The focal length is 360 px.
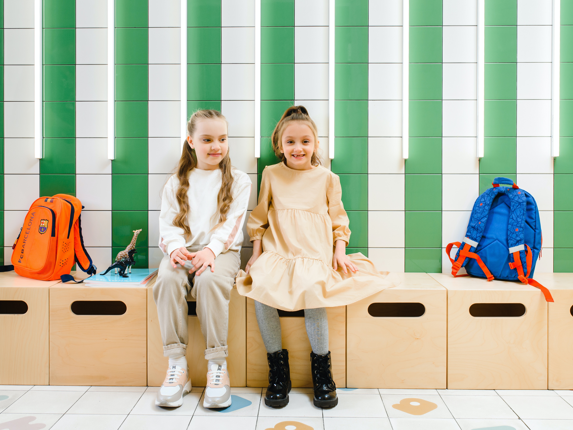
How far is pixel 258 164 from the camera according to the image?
196 centimetres

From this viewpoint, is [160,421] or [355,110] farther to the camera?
[355,110]

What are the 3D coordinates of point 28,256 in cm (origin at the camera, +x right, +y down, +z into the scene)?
(-126, 20, 178)

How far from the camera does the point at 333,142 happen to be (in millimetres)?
1911

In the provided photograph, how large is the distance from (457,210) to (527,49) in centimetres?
94

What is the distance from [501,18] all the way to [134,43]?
199 centimetres

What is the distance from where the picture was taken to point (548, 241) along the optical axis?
1.92 meters

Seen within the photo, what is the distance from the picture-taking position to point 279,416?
134 cm

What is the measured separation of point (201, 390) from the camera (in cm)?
154

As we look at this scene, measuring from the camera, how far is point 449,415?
1.35 metres

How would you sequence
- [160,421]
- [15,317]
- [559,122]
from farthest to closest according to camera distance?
[559,122] > [15,317] > [160,421]

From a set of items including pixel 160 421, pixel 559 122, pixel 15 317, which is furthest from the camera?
pixel 559 122

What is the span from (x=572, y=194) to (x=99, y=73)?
104 inches

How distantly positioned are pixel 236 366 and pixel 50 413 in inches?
28.0

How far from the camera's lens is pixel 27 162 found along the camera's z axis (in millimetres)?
1991

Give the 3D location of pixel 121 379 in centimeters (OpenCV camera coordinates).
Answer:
(-72, 72, 159)

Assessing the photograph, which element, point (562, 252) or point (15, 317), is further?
point (562, 252)

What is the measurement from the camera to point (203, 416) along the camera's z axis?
135 centimetres

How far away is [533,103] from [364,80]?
36.1 inches

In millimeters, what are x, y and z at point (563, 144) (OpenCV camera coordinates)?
(1488, -378, 1917)

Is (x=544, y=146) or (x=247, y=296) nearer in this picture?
(x=247, y=296)

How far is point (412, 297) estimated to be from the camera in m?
1.55

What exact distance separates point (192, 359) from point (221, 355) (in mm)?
216
